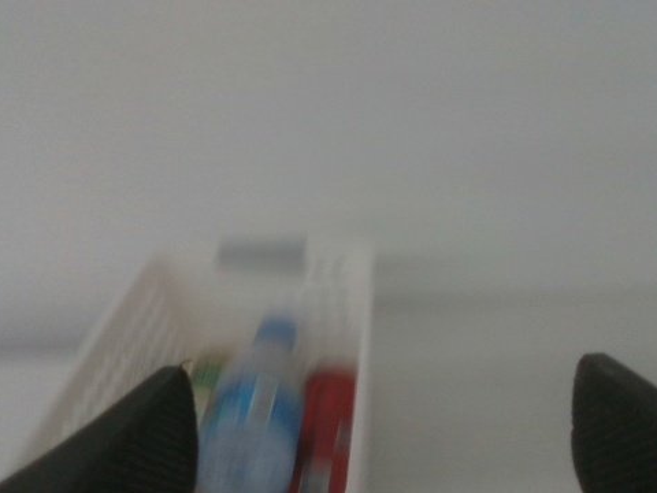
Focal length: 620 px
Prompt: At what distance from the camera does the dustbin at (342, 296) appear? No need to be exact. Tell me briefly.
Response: Measured from the camera, the dustbin at (342, 296) is 51 centimetres away.

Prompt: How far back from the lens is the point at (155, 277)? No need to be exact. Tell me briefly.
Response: The point at (155, 277) is at a depth of 51 centimetres.

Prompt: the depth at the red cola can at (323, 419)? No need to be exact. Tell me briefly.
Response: The z-distance from the camera to the red cola can at (323, 419) is 44 centimetres.

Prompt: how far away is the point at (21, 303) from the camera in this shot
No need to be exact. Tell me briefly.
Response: In this image, the depth of the point at (21, 303) is roughly 64 centimetres.

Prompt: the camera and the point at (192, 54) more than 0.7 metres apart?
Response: No

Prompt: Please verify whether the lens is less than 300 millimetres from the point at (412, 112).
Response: No

